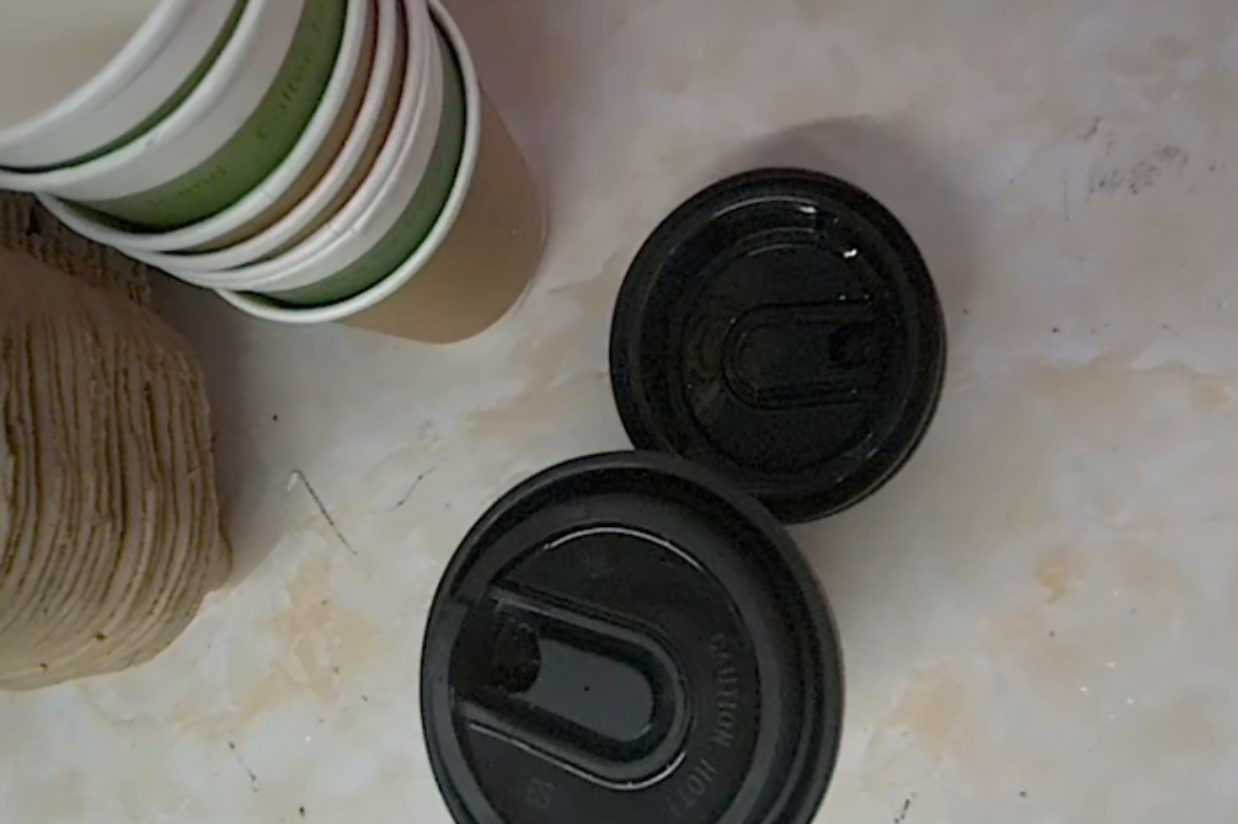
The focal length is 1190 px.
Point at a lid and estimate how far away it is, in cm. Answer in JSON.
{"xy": [631, 641], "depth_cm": 23.2}
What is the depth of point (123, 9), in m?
0.204
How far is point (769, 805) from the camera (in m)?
0.230
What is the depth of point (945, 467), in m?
0.342
